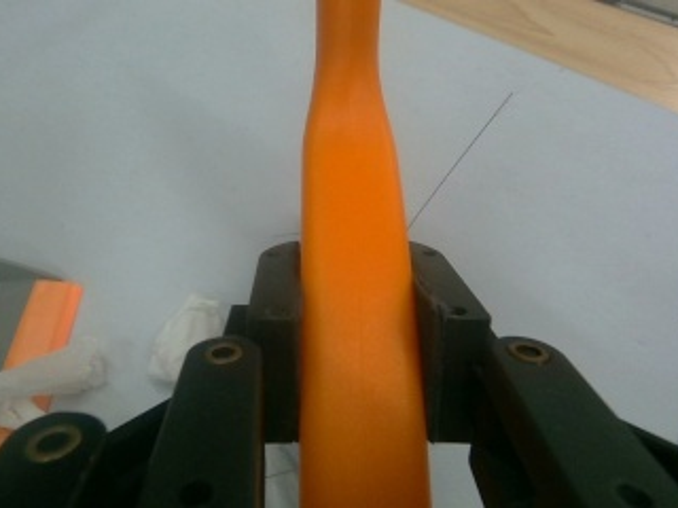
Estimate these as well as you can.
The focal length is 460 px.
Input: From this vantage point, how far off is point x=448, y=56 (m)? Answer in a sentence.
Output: It's about 0.236 metres away.
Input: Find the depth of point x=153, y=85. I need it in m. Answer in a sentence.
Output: Its depth is about 0.223 metres.
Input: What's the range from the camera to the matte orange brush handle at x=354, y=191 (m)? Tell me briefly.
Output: 0.103 metres.
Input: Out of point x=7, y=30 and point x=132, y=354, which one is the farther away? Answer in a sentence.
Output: Point x=7, y=30 is deeper.
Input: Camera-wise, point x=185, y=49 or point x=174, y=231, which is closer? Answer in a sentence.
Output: Point x=174, y=231 is closest.
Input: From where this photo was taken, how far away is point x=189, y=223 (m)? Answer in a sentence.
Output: It's 0.183 metres away.
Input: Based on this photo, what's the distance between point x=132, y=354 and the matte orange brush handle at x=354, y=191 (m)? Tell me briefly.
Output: approx 0.105 metres
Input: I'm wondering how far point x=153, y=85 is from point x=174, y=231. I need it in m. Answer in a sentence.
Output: My estimate is 0.090 metres.
